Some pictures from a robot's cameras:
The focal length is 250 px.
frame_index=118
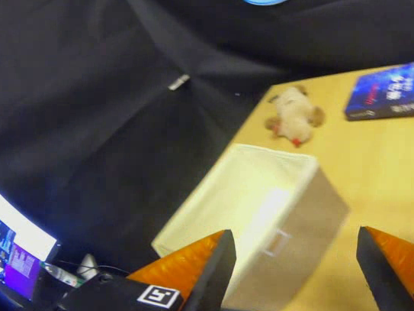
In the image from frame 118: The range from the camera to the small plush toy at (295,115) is 60.1 cm.
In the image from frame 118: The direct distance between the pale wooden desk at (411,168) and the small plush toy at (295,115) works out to 33.5 cm.
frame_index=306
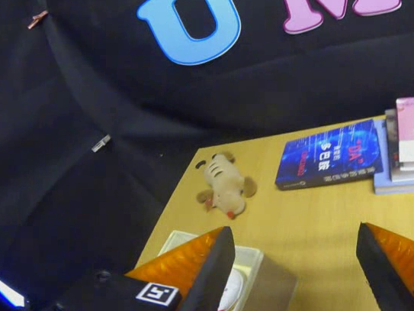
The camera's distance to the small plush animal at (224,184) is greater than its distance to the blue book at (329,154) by 11.5 cm.
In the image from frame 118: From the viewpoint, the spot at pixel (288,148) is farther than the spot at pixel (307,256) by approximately 29.2 cm.
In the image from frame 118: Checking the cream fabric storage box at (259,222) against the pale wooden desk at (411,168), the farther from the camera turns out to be the cream fabric storage box.
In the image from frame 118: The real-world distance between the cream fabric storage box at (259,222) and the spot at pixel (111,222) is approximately 73.4 cm.
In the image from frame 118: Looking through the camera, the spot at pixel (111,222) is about 99.1 cm away.
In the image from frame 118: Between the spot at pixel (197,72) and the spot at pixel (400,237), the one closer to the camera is the spot at pixel (400,237).
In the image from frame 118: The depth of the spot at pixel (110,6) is 100.3 cm.
